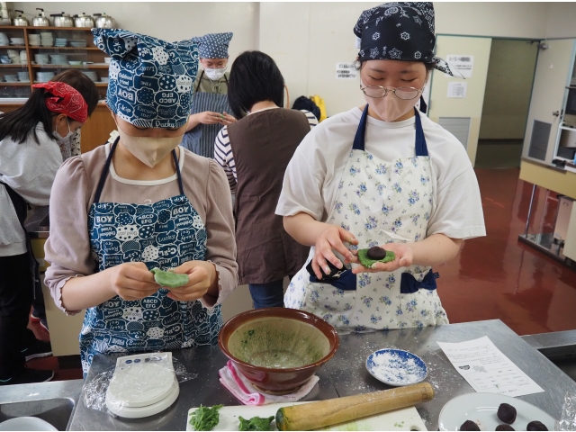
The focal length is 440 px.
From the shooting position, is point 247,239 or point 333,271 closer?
point 333,271

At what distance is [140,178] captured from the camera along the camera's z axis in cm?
126

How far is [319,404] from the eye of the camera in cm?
108

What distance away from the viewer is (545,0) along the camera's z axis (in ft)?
19.9

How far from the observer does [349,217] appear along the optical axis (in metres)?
1.48

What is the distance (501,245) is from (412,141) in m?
4.13

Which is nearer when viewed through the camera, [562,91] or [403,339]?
[403,339]

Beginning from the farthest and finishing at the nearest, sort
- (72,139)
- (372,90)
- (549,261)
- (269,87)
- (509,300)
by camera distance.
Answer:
(549,261) > (509,300) > (72,139) > (269,87) > (372,90)

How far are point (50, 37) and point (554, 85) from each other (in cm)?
845

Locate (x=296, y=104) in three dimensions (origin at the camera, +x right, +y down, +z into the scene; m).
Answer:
(0.13, -1.66, 6.63)

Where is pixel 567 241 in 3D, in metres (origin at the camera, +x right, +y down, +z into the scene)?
(2.78, 0.26, 4.41)

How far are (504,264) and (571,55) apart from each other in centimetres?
514

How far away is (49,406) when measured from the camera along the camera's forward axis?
1.26 meters

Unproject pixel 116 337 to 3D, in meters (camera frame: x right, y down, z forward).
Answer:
(-0.51, 0.36, 1.33)

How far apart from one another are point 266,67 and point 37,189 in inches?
54.2

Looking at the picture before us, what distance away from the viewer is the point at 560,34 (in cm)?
785

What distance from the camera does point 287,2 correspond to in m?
6.42

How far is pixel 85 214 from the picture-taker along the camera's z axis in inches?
46.9

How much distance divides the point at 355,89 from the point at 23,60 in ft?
16.3

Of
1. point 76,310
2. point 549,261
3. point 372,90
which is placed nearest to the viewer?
point 76,310

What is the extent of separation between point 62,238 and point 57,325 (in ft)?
5.53

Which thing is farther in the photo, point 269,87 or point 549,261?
point 549,261

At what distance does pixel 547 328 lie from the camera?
3.41m
